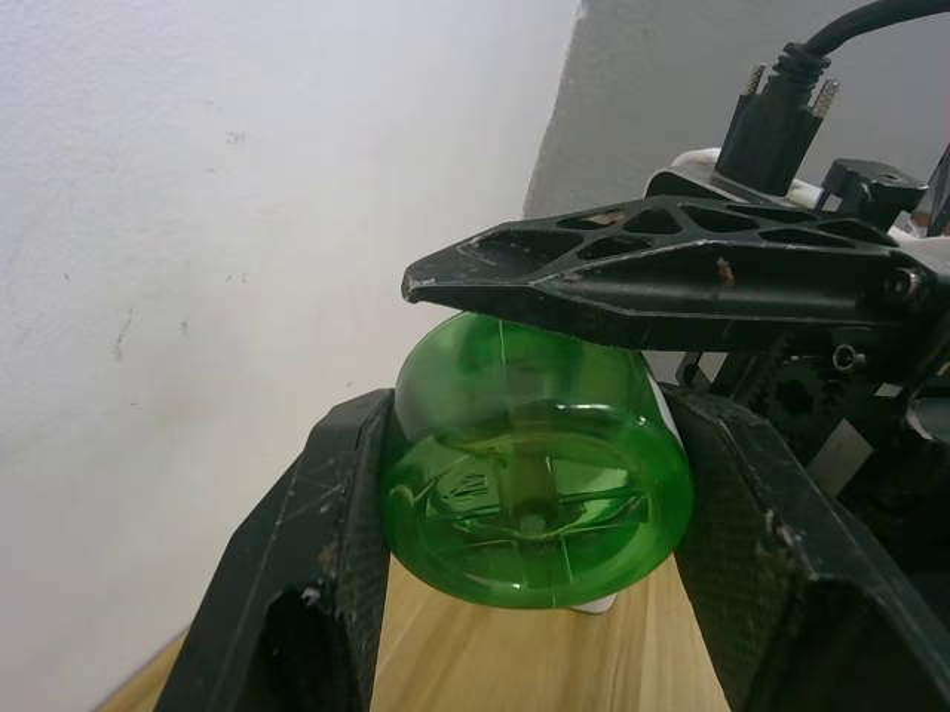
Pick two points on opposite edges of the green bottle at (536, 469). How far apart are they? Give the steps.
True span ~ 4.2 cm
Edge pixels: (386, 442), (691, 497)
Apparent span = sqrt((691 - 386)**2 + (497 - 442)**2) = 310 px
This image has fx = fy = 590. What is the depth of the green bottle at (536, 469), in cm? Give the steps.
Distance from the camera = focal length * true span / apparent span = 590 * 4.2 / 310 = 8.0 cm
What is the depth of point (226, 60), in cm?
22.2
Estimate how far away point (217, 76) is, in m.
0.22
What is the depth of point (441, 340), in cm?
8.2
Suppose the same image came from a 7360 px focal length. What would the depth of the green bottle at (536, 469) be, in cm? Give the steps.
Distance from the camera = focal length * true span / apparent span = 7360 * 4.2 / 310 = 99.7 cm
